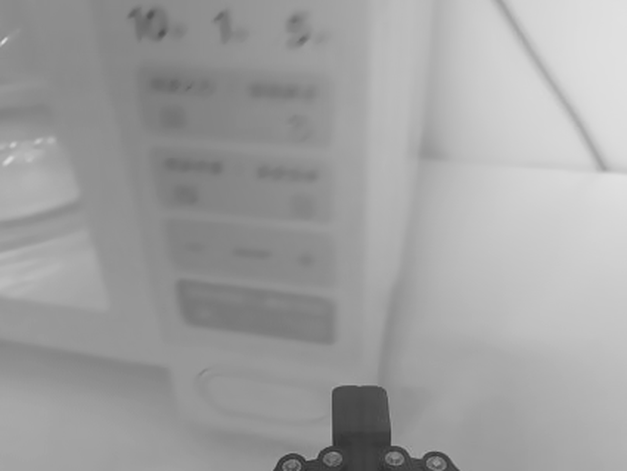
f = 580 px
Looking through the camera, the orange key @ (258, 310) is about 21.1 centimeters away.
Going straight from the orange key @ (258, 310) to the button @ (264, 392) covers 4.3 centimeters.
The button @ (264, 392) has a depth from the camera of 23.6 centimeters.
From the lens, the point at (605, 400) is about 28.2 centimeters away.
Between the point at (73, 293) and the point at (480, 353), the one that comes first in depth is the point at (73, 293).
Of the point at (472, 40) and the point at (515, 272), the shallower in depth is the point at (515, 272).
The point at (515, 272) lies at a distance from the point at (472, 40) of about 18.2 centimeters.
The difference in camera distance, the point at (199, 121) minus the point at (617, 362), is -13.0 centimeters.
